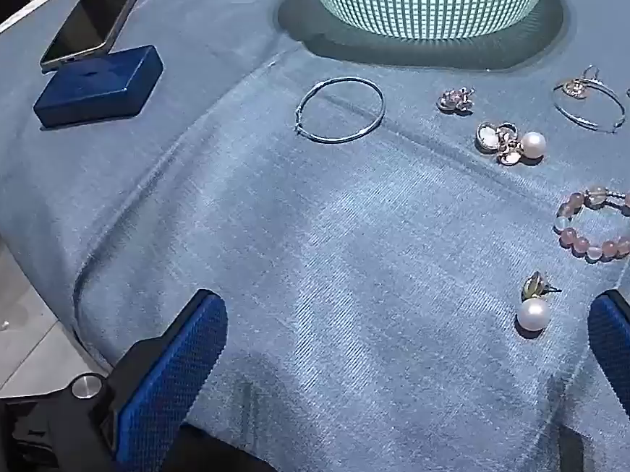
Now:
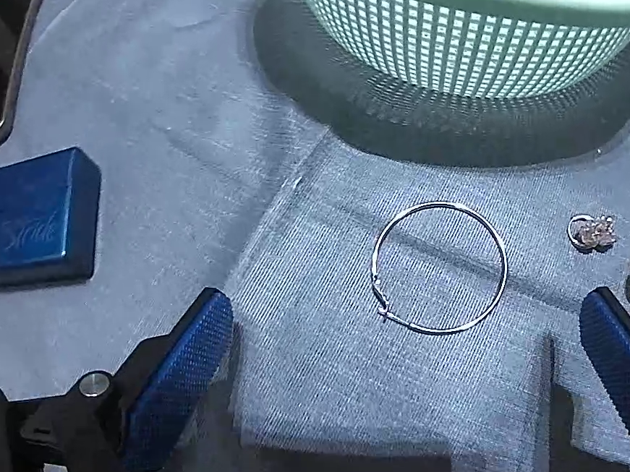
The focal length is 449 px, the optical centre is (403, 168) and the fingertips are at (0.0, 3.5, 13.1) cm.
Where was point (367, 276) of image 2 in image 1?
[294, 110]
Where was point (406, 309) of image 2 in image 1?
[311, 128]
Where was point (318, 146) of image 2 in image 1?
[291, 50]
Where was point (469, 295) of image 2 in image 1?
[354, 126]
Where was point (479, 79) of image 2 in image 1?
[403, 15]
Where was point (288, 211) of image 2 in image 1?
[261, 76]
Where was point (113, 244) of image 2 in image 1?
[157, 101]
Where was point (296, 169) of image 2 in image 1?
[273, 58]
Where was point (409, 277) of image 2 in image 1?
[320, 113]
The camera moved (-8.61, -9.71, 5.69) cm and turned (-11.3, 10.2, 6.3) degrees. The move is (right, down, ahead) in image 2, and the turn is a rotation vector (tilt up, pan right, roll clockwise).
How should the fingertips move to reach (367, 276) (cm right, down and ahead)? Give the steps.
Same point in image 1: (294, 110)
Lens distortion: small
Without the rotation = (294, 110) rotated by (11.3, -10.2, -6.3) degrees = (185, 28)
Parallax in y = 28 - 276 = -248 px
Pixels from centre = 28 - 168 = -140 px
Depth = (focal length * move down - pixels from centre * move ahead) / parallax = (449 * (-9.71) - (-140) * 5.69) / (-248) = (-4359.79 - (-796.6)) / (-248) = -3563.19 / (-248) = 14.4 cm
Right of the camera = (x - centre x) * depth / focal length = (367 - 403) * 14.4 / 449 = -1.2 cm
Down from the camera = (y - centre y) * depth / focal length = (276 - 168) * 14.4 / 449 = 3.5 cm
Offset = (right, down, depth) - fingertips = (-1.2, 3.5, 14.4) - (0.0, 3.5, 13.1) = (-1.2, 0.0, 1.3) cm
Between the fingers? maybe
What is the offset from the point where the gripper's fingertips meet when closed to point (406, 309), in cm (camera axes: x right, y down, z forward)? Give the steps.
Same point in image 1: (311, 128)
Lens distortion: small
Without the rotation = (311, 128) rotated by (11.3, -10.2, -6.3) degrees = (209, 47)
Parallax in y = 47 - 309 = -262 px
Pixels from centre = 47 - 168 = -121 px
Depth = (focal length * move down - pixels from centre * move ahead) / parallax = (449 * (-9.71) - (-121) * 5.69) / (-262) = (-4359.79 - (-688.49)) / (-262) = -3671.3 / (-262) = 14.0 cm
Right of the camera ~ 0.1 cm
Down from the camera ~ 4.6 cm
Offset = (right, down, depth) - fingertips = (0.1, 4.6, 14.0) - (0.0, 3.5, 13.1) = (0.1, 1.1, 0.9) cm
Between the fingers? maybe
